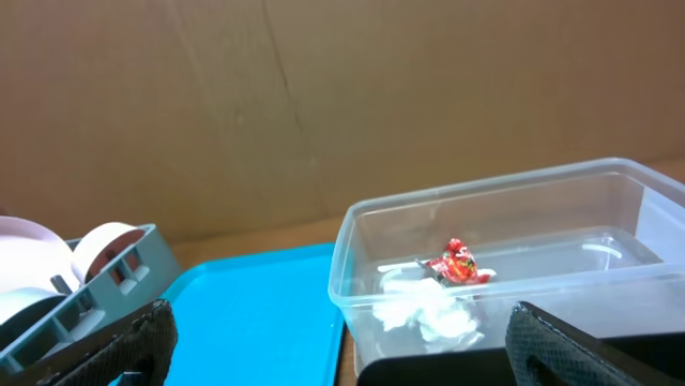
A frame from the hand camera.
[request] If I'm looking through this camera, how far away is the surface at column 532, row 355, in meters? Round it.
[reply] Approximately 0.08 meters.
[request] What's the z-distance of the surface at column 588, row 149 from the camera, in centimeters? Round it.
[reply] Approximately 56 centimeters.
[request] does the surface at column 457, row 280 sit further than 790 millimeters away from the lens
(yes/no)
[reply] No.
